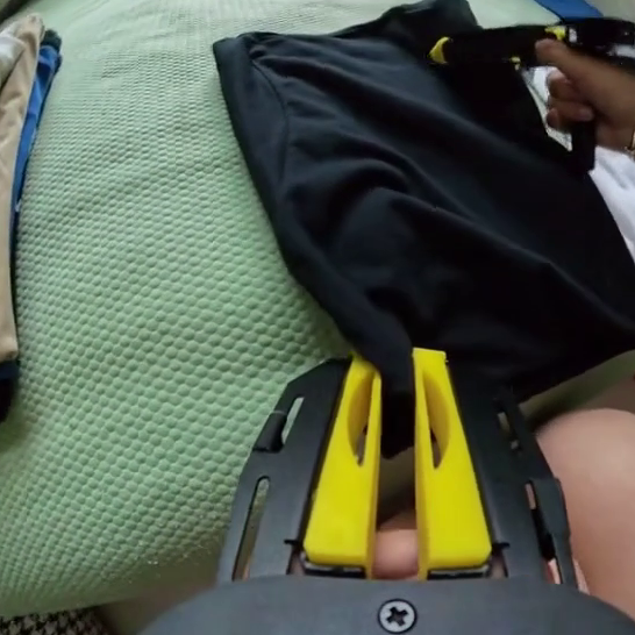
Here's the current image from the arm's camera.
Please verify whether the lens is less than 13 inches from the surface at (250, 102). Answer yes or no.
yes
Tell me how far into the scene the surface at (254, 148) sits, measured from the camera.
~8.7 inches
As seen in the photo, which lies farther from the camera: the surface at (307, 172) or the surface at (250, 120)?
the surface at (250, 120)
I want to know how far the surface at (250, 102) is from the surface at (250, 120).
~0.9 inches
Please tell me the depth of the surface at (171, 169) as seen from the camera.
~8.9 inches
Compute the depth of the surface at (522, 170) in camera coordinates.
~8.0 inches
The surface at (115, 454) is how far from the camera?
~6.7 inches
